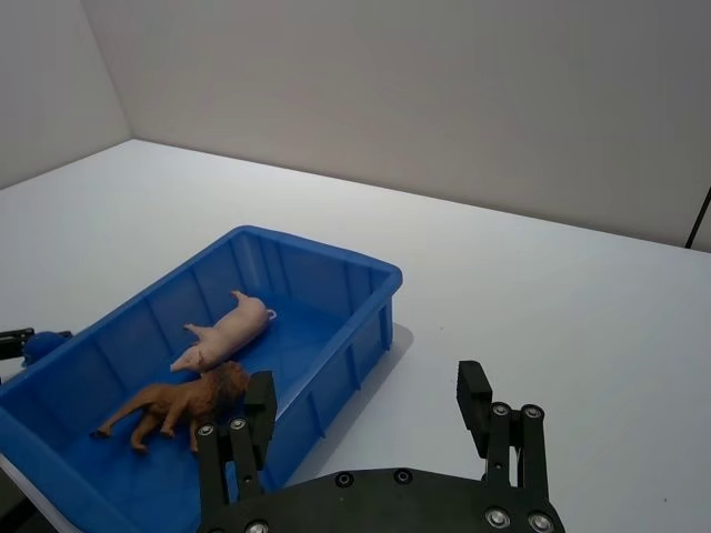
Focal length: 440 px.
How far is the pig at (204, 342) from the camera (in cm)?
35.0
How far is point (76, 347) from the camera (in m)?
0.304
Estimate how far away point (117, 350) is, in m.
0.329
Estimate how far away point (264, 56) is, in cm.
60.2
